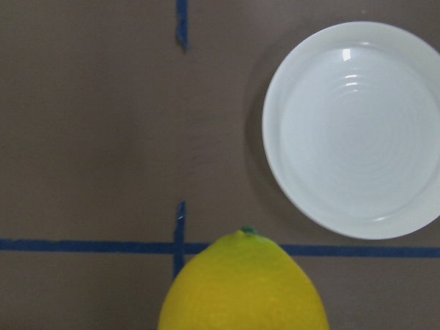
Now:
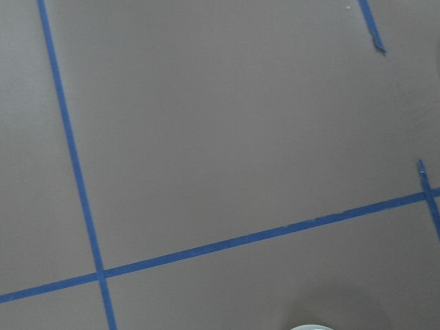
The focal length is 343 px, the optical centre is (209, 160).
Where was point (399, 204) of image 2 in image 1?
[138, 251]
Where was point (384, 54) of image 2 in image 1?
[184, 51]
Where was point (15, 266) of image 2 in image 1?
out of view
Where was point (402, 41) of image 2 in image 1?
[213, 43]
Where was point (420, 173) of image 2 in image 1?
[178, 218]
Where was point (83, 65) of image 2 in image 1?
out of view
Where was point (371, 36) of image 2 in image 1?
[177, 22]
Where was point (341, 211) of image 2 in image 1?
[61, 241]
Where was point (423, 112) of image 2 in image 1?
[207, 142]
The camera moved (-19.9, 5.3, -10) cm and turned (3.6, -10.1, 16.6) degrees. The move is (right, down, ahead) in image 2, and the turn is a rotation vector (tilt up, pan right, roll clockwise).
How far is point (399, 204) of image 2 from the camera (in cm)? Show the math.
Same point in image 1: (138, 251)
Lens distortion: small
Corrected for the turn = (138, 251) rotated by (-3.6, 10.1, -16.6) degrees = (230, 281)
Disparity in x = 230 - 399 = -169 px
Pixels from centre = 230 - 209 = 21 px
Depth = (focal length * move right - pixels from centre * move ahead) / disparity = (343 * (-19.9) - 21 * (-10)) / (-169) = (-6825.7 - (-210)) / (-169) = -6615.7 / (-169) = 39.1 cm
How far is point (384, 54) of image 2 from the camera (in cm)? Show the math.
Same point in image 1: (184, 51)
Lens distortion: small
Corrected for the turn = (184, 51) rotated by (-3.6, 10.1, -16.6) degrees = (217, 77)
Disparity in x = 217 - 384 = -167 px
Pixels from centre = 217 - 209 = 8 px
Depth = (focal length * move right - pixels from centre * move ahead) / disparity = (343 * (-19.9) - 8 * (-10)) / (-167) = (-6825.7 - (-80)) / (-167) = -6745.7 / (-167) = 40.4 cm
